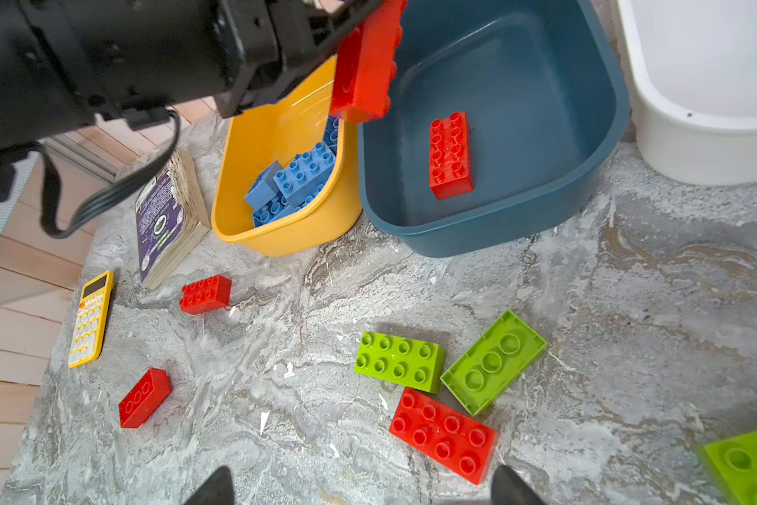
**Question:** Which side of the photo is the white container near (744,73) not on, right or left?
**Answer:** Left.

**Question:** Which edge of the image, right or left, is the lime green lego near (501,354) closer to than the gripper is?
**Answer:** Right.

